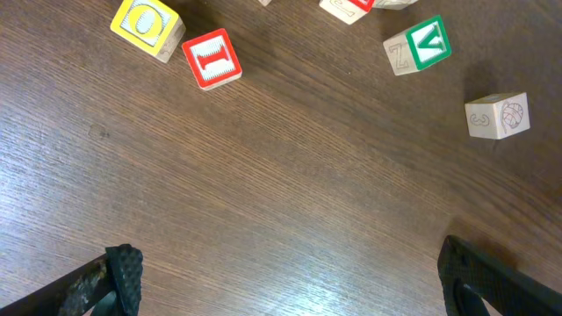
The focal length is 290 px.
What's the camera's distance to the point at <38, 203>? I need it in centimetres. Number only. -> 20.8
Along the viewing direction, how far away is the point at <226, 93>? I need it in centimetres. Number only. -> 21.7
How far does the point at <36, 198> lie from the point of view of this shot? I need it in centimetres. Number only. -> 20.8
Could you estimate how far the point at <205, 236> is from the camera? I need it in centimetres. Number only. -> 23.4
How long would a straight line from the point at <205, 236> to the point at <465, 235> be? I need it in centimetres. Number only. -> 24.5
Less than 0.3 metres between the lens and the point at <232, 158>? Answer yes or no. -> yes
